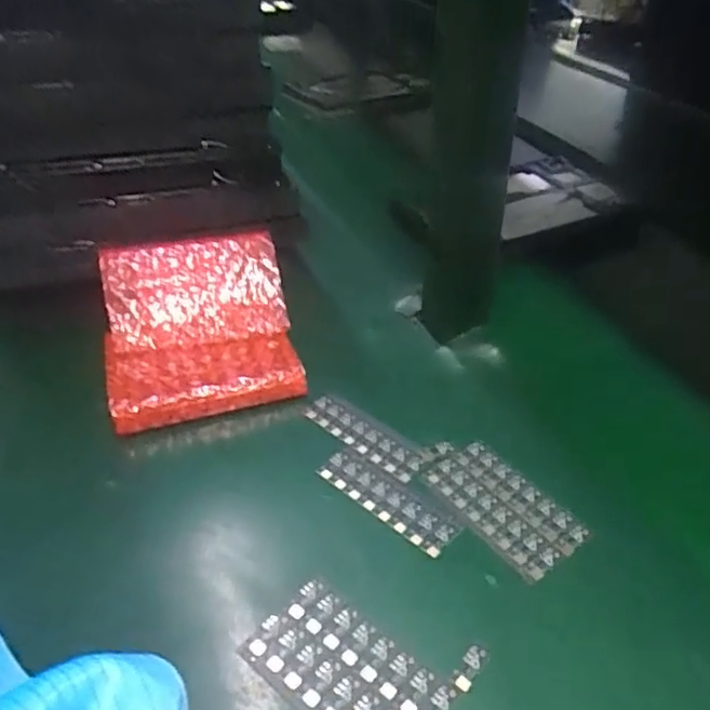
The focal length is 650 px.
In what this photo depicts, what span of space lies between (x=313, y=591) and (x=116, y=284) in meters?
0.259

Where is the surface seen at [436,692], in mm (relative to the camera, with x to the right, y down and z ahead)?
(37, 153, 299)

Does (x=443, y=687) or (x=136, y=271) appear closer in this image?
(x=443, y=687)

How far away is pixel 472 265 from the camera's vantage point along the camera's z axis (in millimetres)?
686

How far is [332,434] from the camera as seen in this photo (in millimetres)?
435

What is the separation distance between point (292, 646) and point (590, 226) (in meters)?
0.539

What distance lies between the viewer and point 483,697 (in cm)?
29.9

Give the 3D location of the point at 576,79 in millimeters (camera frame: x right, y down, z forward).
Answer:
(484, -602, 1389)

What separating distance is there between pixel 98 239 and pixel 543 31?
4.909 feet

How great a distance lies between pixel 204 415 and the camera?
0.444 m

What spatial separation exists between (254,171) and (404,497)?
0.295 metres

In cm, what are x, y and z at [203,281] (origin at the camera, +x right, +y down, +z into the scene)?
(-10.9, -5.3, 48.2)

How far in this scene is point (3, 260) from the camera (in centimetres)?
48.7

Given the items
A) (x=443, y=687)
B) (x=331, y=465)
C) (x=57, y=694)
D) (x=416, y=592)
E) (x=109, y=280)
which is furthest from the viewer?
(x=109, y=280)

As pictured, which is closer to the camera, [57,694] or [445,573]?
[57,694]

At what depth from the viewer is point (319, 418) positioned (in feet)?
1.465

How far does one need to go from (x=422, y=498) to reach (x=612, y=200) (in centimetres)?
48.3

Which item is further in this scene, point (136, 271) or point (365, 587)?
point (136, 271)

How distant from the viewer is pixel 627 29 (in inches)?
63.21

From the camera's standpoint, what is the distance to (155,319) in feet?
1.555

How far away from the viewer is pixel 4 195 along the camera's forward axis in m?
0.479

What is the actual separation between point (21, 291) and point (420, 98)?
0.802 metres

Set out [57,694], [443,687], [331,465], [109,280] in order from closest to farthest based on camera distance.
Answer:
[57,694]
[443,687]
[331,465]
[109,280]
